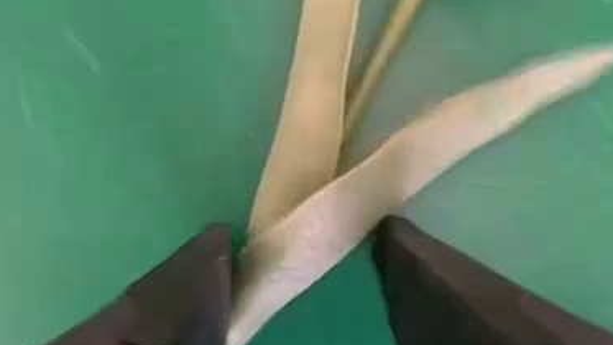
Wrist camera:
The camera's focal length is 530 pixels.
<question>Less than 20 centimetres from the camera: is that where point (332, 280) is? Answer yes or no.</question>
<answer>yes</answer>
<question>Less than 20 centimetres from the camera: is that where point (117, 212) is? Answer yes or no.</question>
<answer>yes</answer>
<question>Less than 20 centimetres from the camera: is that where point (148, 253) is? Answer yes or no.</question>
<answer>yes</answer>
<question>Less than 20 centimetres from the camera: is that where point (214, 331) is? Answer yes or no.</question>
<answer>yes</answer>
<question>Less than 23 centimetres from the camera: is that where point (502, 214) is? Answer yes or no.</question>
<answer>yes</answer>
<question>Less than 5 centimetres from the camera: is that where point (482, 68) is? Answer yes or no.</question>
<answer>no</answer>
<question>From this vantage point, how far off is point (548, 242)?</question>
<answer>roughly 11.1 centimetres</answer>
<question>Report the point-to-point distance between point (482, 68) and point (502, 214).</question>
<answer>roughly 3.0 centimetres</answer>
